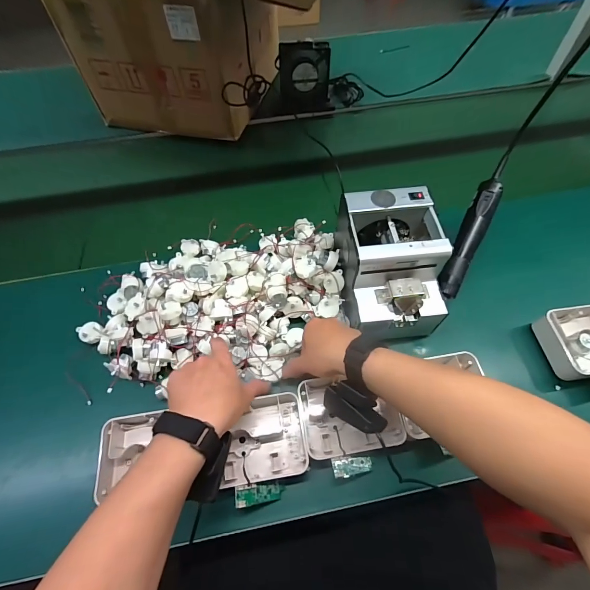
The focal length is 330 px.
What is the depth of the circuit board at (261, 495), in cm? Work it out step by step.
Edges: (234, 499), (282, 490)
Actual span across the line of sight: about 5.9 cm
Apparent span = sqrt((282 - 234)^2 + (499 - 490)^2) = 49 px
Depth = focal length * actual span / apparent span = 330 * 5.9 / 49 = 39.7 cm
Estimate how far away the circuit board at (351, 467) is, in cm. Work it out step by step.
Edges: (332, 470), (372, 463)
Actual span across the line of sight: about 5.0 cm
Apparent span = sqrt((372 - 332)^2 + (470 - 463)^2) = 41 px
Depth = focal length * actual span / apparent span = 330 * 5.0 / 41 = 40.2 cm
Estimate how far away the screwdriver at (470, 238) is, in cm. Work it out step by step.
Edges: (496, 179), (442, 294)
Actual span across the line of sight: about 20.2 cm
Apparent span = sqrt((496 - 442)^2 + (294 - 179)^2) = 127 px
Depth = focal length * actual span / apparent span = 330 * 20.2 / 127 = 52.5 cm
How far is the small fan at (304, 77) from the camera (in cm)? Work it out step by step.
Edges: (303, 41), (303, 113)
Actual span across the line of sight: about 17.7 cm
Apparent span = 113 - 41 = 72 px
Depth = focal length * actual span / apparent span = 330 * 17.7 / 72 = 81.1 cm
